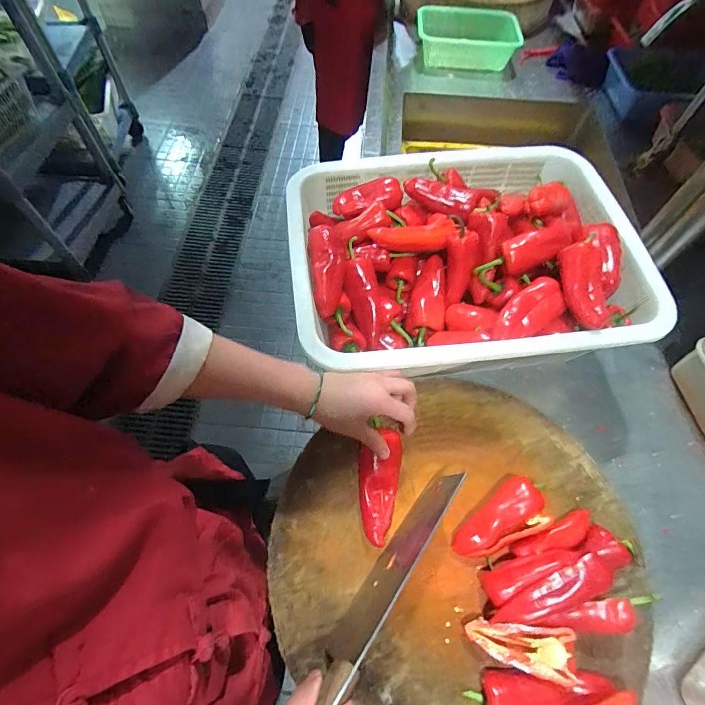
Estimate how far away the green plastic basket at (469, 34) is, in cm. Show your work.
Edges: (417, 36), (523, 42)
True span ≈ 29.3 cm
Apparent span = sqrt((523 - 417)^2 + (42 - 36)^2) = 106 px
Focal length ≈ 400 px
Depth = focal length * true span / apparent span = 400 * 29.3 / 106 = 110.6 cm
